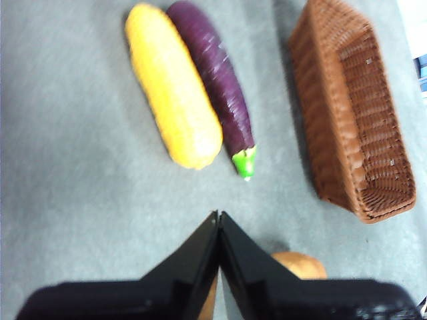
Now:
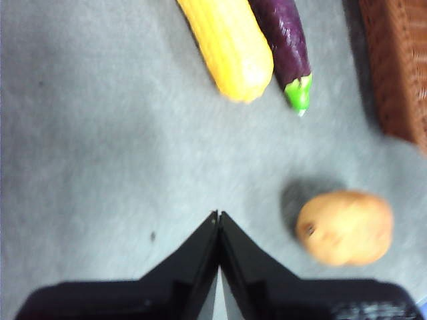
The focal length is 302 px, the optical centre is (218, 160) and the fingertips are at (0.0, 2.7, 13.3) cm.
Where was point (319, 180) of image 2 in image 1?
[264, 241]
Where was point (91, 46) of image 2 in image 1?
[50, 115]
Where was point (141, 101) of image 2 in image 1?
[96, 167]
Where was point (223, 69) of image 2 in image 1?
[176, 140]
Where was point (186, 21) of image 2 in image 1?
[145, 96]
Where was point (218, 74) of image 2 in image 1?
[171, 144]
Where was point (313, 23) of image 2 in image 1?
[257, 101]
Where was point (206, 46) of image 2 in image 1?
[162, 119]
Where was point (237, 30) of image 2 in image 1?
[190, 108]
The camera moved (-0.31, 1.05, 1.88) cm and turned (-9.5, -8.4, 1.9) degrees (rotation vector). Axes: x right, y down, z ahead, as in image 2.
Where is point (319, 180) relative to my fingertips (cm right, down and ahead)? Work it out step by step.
Same point in image 1: (264, 241)
Lens distortion: small
With the camera's turn undone = (264, 241) rotated by (9.5, 8.4, -1.9) degrees = (311, 189)
Disparity in y = 189 − 180 = 9 px, too small to triangulate
Depth by eye ≈ 28.3 cm
Right of the camera = (x − centre x) × depth / focal length = (319 − 218) × 28.3 / 302 = 9.5 cm
Down from the camera = (y − centre y) × depth / focal length = (180 − 160) × 28.3 / 302 = 1.9 cm
From the fingertips = (right, down, depth) − fingertips = (9.5, 1.9, 28.3) − (0.0, 2.7, 13.3) = (9.5, -0.8, 15.0) cm
Between the fingers? no
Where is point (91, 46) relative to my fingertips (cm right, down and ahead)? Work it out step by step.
Same point in image 1: (50, 115)
Lens distortion: small
With the camera's turn undone = (50, 115) rotated by (9.5, 8.4, -1.9) degrees = (97, 72)
Disparity in y = 72 − 46 = 26 px
Pixels from centre = 72 − 160 = -88 px
Depth = (focal length × move down − pixels from centre × move ahead) / disparity = (302 × 1.05 − (-88) × 1.88) / 26 = (317.1 − (-165.44)) / 26 = 482.54 / 26 = 18.6 cm
Right of the camera = (x − centre x) × depth / focal length = (91 − 218) × 18.6 / 302 = -7.8 cm
Down from the camera = (y − centre y) × depth / focal length = (46 − 160) × 18.6 / 302 = -7.0 cm
From the fingertips = (right, down, depth) − fingertips = (-7.8, -7.0, 18.6) − (0.0, 2.7, 13.3) = (-7.8, -9.7, 5.3) cm
Between the fingers? no
